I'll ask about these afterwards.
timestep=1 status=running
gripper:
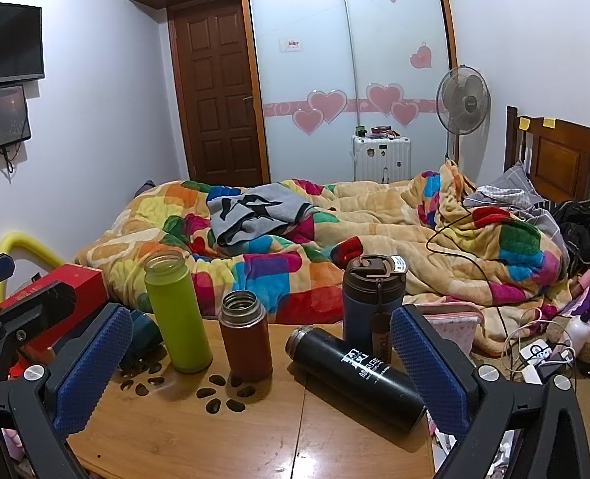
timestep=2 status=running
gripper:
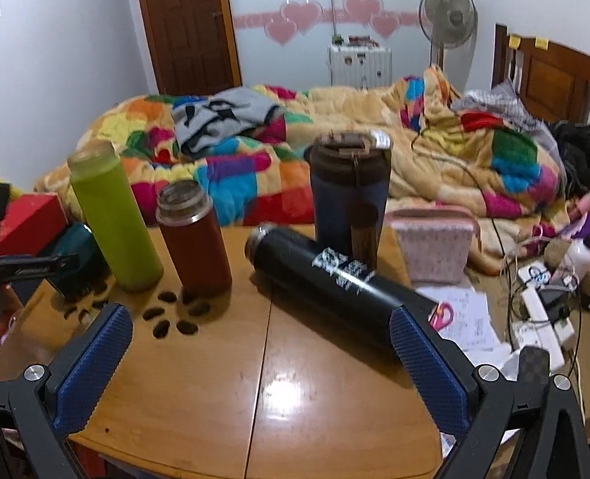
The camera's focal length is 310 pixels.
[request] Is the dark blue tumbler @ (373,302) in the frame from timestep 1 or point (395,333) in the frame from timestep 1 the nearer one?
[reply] Closer: point (395,333) in the frame from timestep 1
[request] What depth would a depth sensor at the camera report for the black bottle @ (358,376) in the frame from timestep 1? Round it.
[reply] About 0.3 m.
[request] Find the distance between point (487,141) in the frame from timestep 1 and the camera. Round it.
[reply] Roughly 1.7 m from the viewpoint.
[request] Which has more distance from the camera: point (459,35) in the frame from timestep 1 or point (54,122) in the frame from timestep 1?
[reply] It's point (459,35) in the frame from timestep 1.
